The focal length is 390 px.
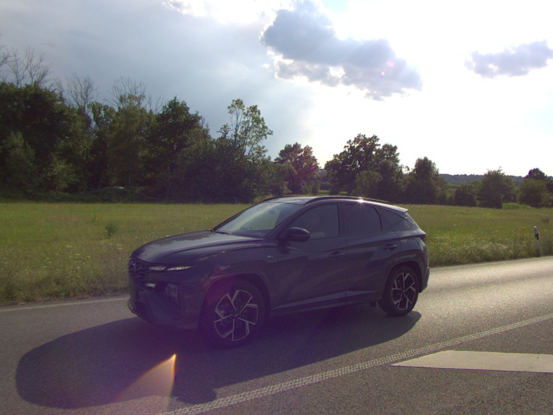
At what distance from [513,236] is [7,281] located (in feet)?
58.4

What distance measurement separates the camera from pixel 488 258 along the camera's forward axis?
39.3ft

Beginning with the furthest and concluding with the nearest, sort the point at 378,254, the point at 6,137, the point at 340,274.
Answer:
1. the point at 6,137
2. the point at 378,254
3. the point at 340,274

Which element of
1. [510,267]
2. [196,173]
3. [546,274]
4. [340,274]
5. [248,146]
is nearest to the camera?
[340,274]

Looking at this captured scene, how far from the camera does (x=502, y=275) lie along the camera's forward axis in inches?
346

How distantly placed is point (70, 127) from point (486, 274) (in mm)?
46784

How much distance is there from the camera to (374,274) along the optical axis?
5.28m

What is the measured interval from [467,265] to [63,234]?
12.1 metres

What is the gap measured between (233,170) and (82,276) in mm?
45667

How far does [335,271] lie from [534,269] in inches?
303

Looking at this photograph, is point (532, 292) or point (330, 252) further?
point (532, 292)

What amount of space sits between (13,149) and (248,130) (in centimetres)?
2793

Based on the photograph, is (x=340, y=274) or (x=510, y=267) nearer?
(x=340, y=274)

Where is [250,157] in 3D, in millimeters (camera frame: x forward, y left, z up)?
(52397, 3475, 6470)

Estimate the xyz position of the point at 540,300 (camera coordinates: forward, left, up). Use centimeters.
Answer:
(640, -441, -149)

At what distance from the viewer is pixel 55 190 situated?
1862 inches

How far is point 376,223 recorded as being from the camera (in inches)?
228

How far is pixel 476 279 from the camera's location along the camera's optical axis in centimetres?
832

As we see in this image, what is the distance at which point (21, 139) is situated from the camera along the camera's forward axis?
137 feet

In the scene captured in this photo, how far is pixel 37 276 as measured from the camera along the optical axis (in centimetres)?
682

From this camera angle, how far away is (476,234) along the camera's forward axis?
1584 cm

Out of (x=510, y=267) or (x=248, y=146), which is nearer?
(x=510, y=267)

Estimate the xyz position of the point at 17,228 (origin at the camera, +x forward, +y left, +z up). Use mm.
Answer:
(13354, 8858, -714)
